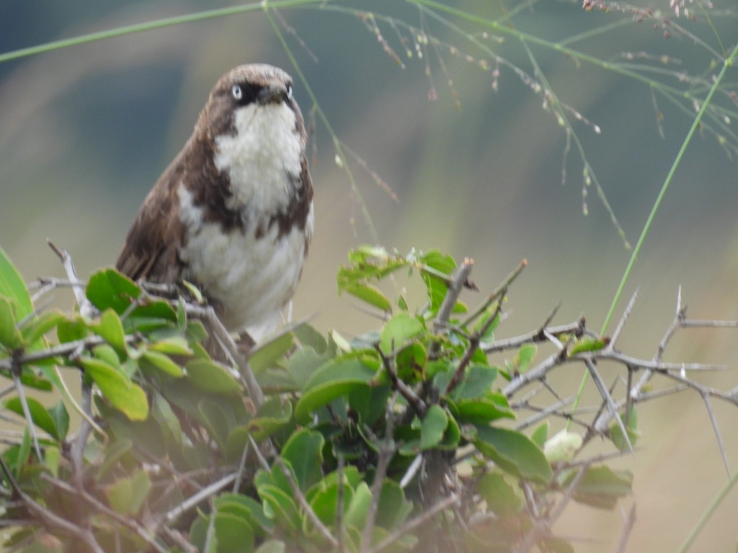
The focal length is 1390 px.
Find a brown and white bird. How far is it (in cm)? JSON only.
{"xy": [233, 203], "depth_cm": 75.8}
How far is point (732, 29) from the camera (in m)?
0.892
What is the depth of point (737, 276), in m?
0.797
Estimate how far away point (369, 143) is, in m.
0.884
